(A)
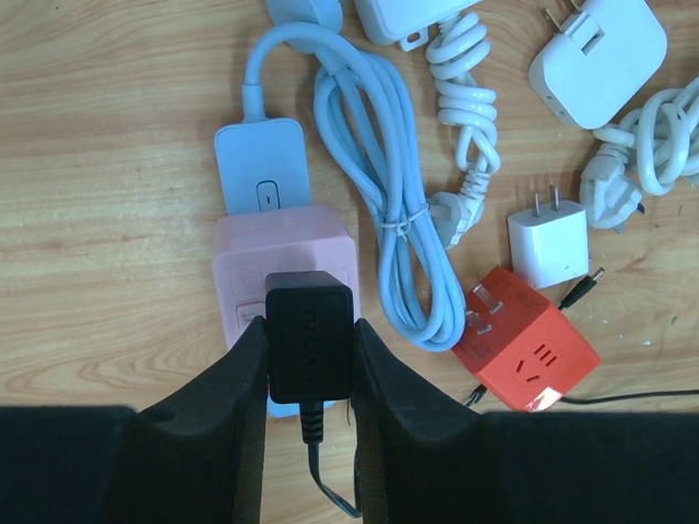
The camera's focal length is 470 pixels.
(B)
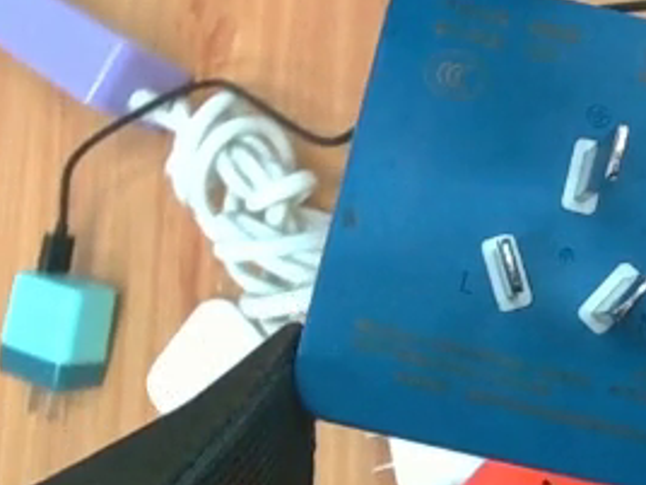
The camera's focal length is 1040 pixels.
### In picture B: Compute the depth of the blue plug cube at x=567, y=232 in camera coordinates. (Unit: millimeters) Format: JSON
{"estimate_mm": 127}

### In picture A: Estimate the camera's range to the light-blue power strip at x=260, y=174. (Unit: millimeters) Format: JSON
{"estimate_mm": 233}

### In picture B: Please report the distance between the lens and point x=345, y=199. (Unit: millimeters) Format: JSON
{"estimate_mm": 134}

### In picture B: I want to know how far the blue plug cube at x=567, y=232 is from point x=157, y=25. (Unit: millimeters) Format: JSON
{"estimate_mm": 415}

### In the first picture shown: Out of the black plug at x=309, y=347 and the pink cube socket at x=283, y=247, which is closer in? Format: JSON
{"estimate": "black plug"}

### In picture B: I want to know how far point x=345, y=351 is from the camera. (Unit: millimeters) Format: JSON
{"estimate_mm": 131}

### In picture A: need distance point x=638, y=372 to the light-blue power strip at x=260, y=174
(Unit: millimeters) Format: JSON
{"estimate_mm": 332}

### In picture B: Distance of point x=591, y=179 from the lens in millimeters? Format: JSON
{"estimate_mm": 125}

